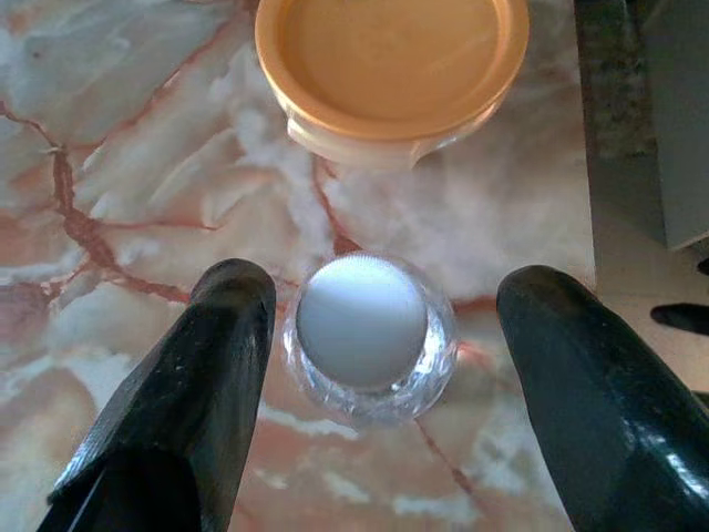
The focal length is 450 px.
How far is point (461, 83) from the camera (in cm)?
21.4
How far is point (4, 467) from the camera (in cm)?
23.5
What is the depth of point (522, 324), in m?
0.092
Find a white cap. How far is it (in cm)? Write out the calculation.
Location: (360, 318)
Endpoints: (299, 303), (423, 339)
Size in pixels = √((423 − 299)² + (339 − 303)²) = 129 px
True size ≈ 3.0 cm
Depth = focal length × true size / size in pixels = 450 × 3.0 / 129 = 10.5 cm
